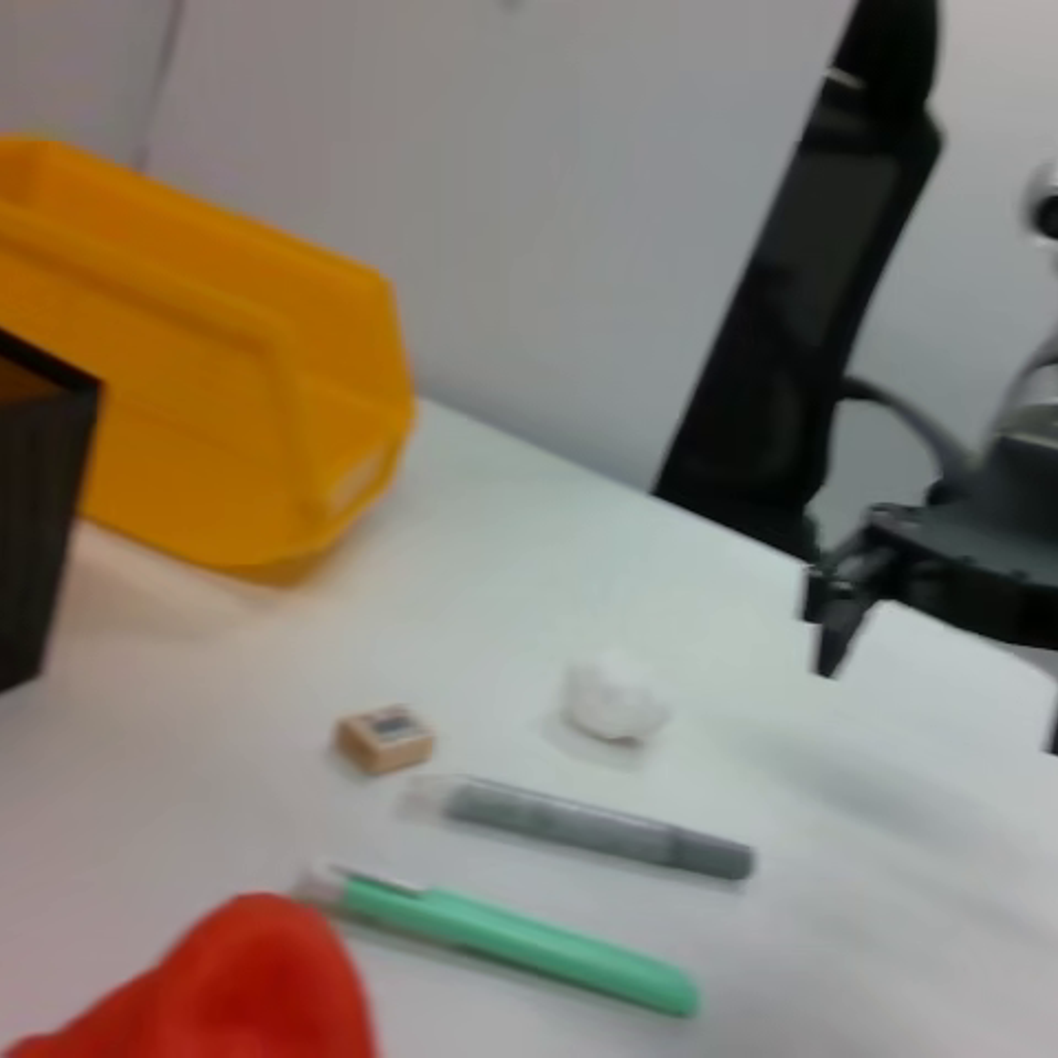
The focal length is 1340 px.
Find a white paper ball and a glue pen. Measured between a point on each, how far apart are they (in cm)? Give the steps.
White paper ball: at (611, 693), depth ≈ 53.8 cm
Glue pen: at (589, 827), depth ≈ 46.8 cm
Offset in the image plane ≈ 4.1 cm
Depth offset = 53.8 - 46.8 = 7.0 cm
Straight-line distance = √(offset in the image plane² + depth offset²) = √(4.1² + 7.0²) = 8.1 cm
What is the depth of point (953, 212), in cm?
237.4
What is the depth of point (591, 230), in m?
0.866
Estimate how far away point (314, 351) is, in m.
0.643
